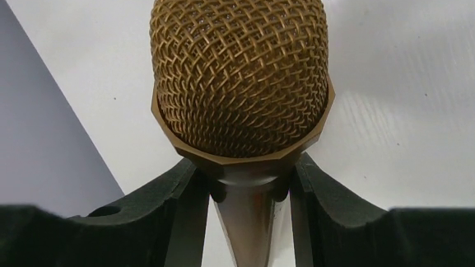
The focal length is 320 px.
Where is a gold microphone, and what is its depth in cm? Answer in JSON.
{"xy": [244, 94], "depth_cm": 7.1}
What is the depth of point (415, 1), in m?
0.150
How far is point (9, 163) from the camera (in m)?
0.289
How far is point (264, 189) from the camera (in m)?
0.105
